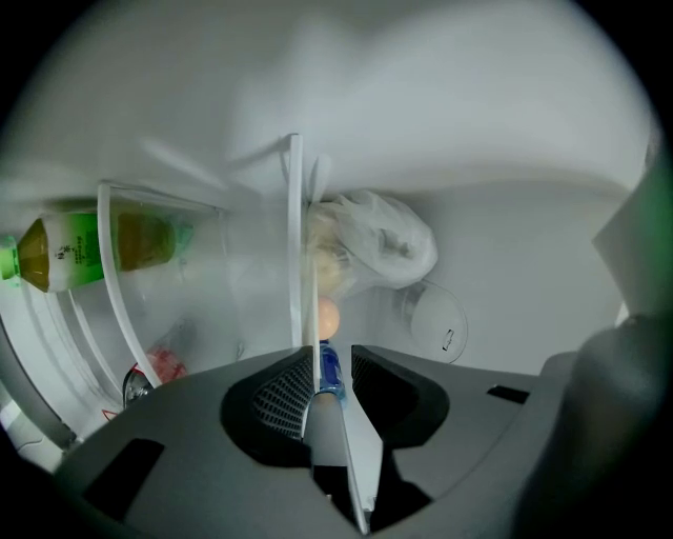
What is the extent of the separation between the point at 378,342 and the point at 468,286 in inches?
12.92

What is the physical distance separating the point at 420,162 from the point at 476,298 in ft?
0.574

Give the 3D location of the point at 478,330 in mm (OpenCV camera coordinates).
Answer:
(183, 81, 155)

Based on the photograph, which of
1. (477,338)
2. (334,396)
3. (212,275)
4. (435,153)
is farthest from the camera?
(212,275)

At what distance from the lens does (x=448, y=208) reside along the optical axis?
0.192m

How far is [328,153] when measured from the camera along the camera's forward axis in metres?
0.111

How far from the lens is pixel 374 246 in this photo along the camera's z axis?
0.222 m

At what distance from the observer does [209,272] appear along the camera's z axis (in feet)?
1.131

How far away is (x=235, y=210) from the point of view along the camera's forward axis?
12.52 inches

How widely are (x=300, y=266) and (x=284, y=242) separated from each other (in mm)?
264

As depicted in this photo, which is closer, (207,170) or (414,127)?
(414,127)

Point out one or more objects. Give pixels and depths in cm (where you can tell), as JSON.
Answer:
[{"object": "egg", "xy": [329, 315], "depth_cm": 19.4}, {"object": "green drink bottle", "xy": [74, 253]}]

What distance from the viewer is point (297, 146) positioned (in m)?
0.089

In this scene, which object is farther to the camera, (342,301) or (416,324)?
(342,301)

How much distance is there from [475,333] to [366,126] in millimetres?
251

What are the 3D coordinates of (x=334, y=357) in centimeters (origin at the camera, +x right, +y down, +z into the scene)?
(-0.2, 20.4, 33.0)

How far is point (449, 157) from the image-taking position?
0.320 ft

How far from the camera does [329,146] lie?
10.2cm
